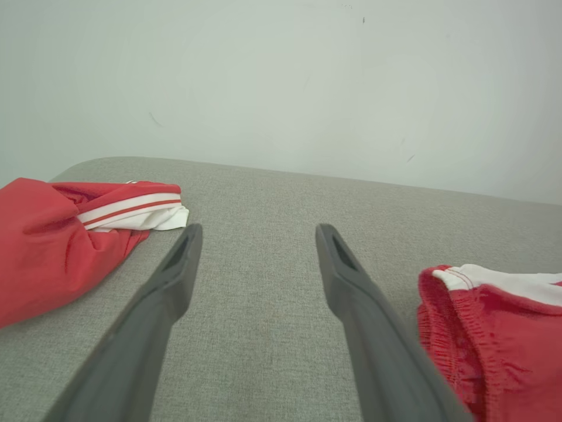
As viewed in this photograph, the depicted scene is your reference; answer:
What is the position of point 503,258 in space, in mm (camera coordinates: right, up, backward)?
(249, -53, -339)

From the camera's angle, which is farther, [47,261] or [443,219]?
[443,219]

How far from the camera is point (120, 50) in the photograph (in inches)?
19.55

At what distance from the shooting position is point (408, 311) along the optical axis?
252 millimetres

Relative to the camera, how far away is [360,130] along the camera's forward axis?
0.602 meters

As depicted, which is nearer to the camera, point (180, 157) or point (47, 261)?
point (47, 261)

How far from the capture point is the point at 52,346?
18.5 cm

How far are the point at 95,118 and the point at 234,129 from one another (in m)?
0.294

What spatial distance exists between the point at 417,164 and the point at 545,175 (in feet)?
0.997

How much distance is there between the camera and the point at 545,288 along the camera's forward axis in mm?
249

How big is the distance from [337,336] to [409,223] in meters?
0.199

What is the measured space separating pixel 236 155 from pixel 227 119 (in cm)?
7.7

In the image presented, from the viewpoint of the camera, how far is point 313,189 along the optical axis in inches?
16.34

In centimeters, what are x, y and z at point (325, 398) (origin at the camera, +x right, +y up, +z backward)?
(2.9, -12.2, -19.2)

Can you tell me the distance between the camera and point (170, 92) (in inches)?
21.31

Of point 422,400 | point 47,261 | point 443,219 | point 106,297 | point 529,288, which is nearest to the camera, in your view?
point 422,400

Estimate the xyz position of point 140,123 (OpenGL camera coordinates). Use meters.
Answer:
(-0.294, 0.183, -0.571)

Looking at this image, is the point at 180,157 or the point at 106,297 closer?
the point at 106,297

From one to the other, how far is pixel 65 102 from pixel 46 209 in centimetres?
48.8

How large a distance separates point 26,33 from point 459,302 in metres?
0.765

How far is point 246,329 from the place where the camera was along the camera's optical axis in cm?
21.7

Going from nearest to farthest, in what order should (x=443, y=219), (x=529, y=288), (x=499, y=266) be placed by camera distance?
(x=529, y=288)
(x=499, y=266)
(x=443, y=219)

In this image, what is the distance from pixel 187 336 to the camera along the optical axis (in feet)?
0.676
